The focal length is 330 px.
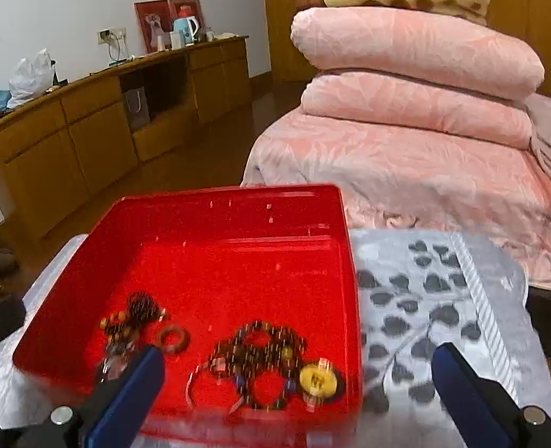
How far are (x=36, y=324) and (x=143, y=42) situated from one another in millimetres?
2473

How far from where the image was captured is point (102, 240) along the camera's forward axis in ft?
1.004

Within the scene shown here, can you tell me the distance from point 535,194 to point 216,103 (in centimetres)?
220.8

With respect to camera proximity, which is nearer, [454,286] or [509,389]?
[509,389]

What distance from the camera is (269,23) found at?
3384 millimetres

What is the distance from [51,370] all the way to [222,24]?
3.316 meters

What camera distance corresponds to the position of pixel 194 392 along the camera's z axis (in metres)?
0.215

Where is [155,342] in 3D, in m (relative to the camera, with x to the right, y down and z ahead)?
(-0.104, 0.098, 0.252)

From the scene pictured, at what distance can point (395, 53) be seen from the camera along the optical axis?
2.145ft

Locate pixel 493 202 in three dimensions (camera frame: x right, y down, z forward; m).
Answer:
(0.422, -0.052, 0.539)

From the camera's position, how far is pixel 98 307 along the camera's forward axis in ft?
0.942

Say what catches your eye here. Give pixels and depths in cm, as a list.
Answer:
- yellow round charm (318, 380): 20.6 cm
- grey leaf-patterned cloth (426, 292): 26.8 cm

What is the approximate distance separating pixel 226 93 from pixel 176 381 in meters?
2.473

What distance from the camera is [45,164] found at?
1231 mm

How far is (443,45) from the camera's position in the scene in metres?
0.595

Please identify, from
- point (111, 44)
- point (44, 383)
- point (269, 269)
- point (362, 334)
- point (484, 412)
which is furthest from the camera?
point (111, 44)

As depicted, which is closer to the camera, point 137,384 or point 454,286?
point 137,384

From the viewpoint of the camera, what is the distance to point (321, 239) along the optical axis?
0.343 m
